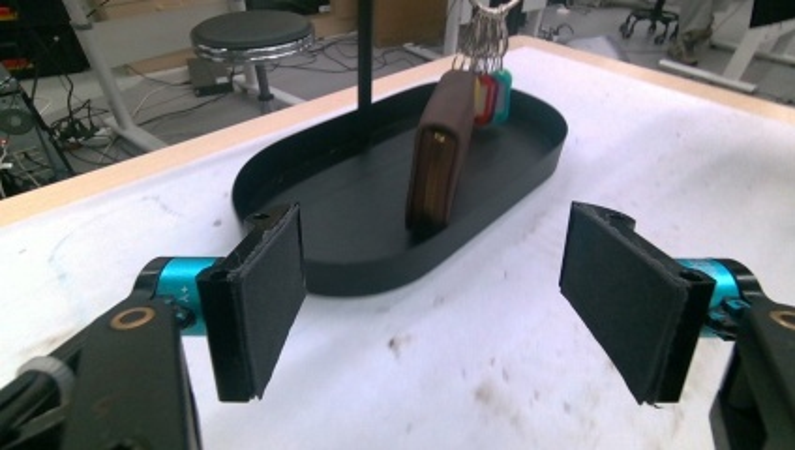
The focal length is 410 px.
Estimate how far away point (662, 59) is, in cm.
250.4
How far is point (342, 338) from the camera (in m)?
0.217
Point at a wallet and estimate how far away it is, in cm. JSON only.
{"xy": [443, 137], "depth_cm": 21.8}
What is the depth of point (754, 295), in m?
0.074
